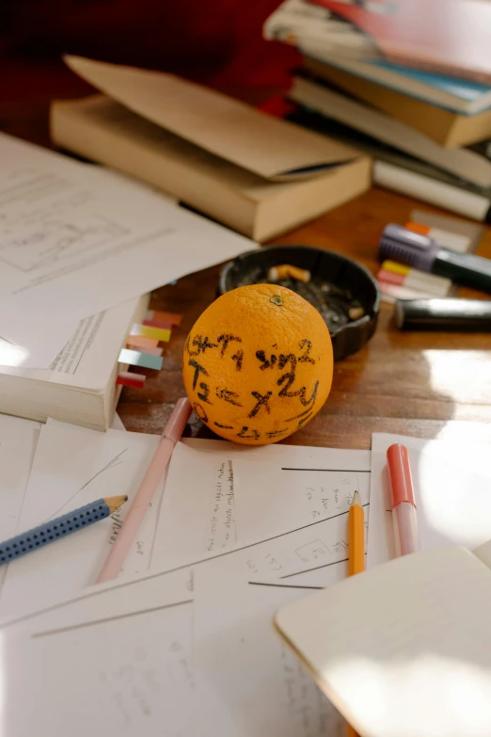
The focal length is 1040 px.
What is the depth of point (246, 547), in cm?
46.3
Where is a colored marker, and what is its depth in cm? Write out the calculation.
Location: (402, 500)
Endpoints: (396, 443), (407, 552)
Apparent size = sqrt((407 - 396)^2 + (552 - 443)^2) = 110 px
True size ≈ 5.1 cm
Depth = focal length * true size / apparent size = 1040 * 5.1 / 110 = 48.2 cm
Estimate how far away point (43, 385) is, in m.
0.502
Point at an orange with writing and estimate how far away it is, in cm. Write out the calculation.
Location: (258, 363)
Endpoints: (233, 440), (282, 288)
Apparent size = sqrt((282 - 233)^2 + (440 - 288)^2) = 160 px
True size ≈ 7.4 cm
Depth = focal length * true size / apparent size = 1040 * 7.4 / 160 = 48.1 cm
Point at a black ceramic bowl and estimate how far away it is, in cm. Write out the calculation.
Location: (320, 287)
Endpoints: (243, 253), (376, 315)
Apparent size = sqrt((376 - 243)^2 + (315 - 253)^2) = 147 px
True size ≈ 8.7 cm
Depth = focal length * true size / apparent size = 1040 * 8.7 / 147 = 61.6 cm
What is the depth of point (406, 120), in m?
0.737
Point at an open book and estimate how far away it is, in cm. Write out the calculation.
Location: (206, 150)
Endpoints: (56, 102), (356, 195)
Apparent size = sqrt((356 - 56)^2 + (195 - 102)^2) = 314 px
True size ≈ 21.5 cm
Depth = focal length * true size / apparent size = 1040 * 21.5 / 314 = 71.2 cm
